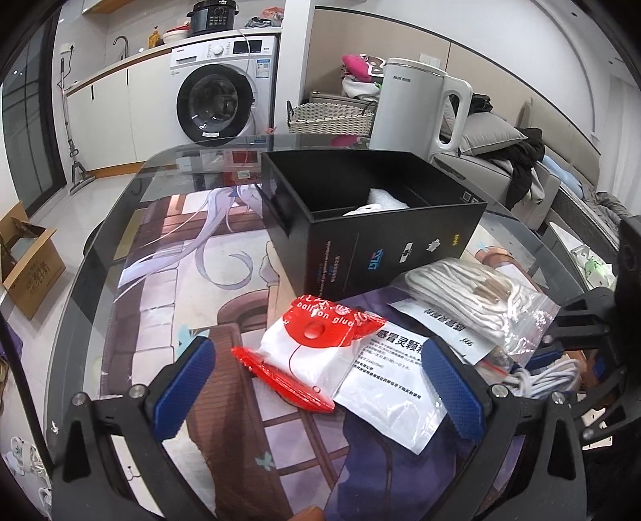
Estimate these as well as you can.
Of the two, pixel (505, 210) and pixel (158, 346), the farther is pixel (505, 210).
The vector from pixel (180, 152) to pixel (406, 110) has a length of 475 mm.
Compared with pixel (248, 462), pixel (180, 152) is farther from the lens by 337 mm.
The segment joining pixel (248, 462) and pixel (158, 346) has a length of 95 mm.
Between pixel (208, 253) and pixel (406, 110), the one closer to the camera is pixel (208, 253).
